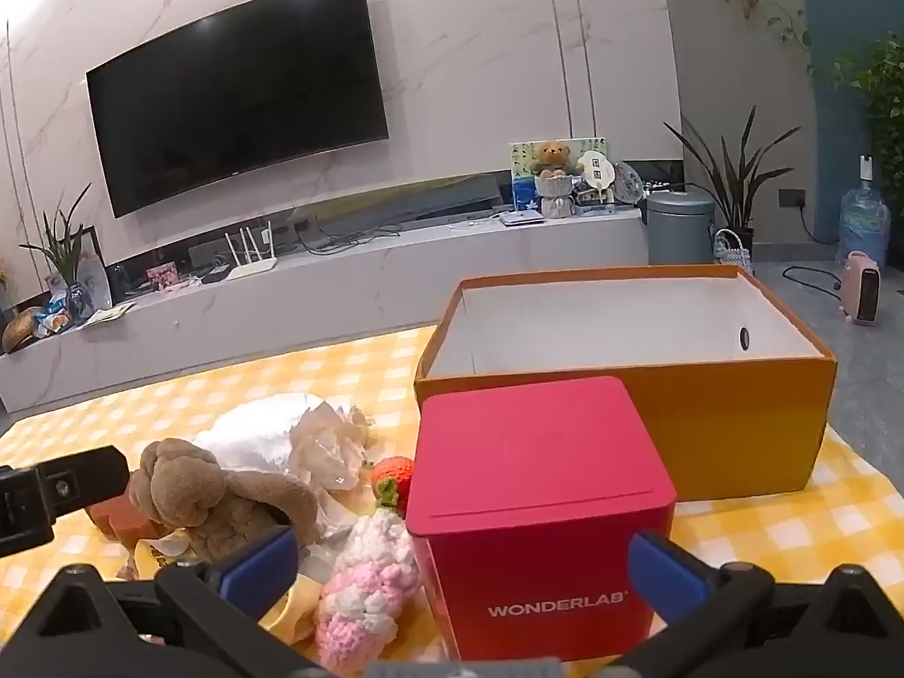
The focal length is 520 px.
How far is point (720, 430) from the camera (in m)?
0.322
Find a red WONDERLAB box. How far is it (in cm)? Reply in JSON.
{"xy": [536, 511], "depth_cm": 21.2}
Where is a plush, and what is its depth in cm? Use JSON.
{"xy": [219, 490], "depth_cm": 28.8}
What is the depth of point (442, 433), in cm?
27.3
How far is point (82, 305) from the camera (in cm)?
180.8
